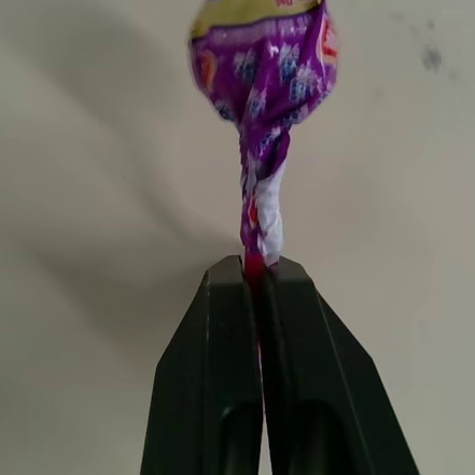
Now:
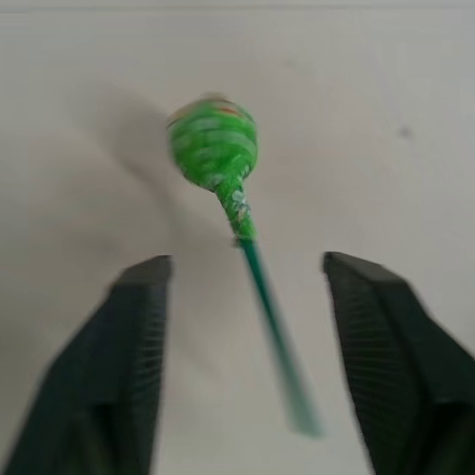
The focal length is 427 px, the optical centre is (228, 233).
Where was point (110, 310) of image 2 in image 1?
on the gripper
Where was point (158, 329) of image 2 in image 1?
on the gripper
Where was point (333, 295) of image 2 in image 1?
on the gripper
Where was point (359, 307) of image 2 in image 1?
on the gripper
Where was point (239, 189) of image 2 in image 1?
moved
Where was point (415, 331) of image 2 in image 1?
on the gripper
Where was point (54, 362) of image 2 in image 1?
on the gripper
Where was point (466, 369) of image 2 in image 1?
on the gripper
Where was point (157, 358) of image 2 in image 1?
on the gripper
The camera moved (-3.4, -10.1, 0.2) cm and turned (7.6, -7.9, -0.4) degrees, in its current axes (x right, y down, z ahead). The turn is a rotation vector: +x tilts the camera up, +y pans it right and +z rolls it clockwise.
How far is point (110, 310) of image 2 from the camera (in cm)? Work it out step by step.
Same point in image 1: it moves with the camera, so can't triangulate
Depth by eye ≈ 7.2 cm
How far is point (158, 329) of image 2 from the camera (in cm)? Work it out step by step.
Same point in image 1: it moves with the camera, so can't triangulate
Depth by eye ≈ 7.9 cm
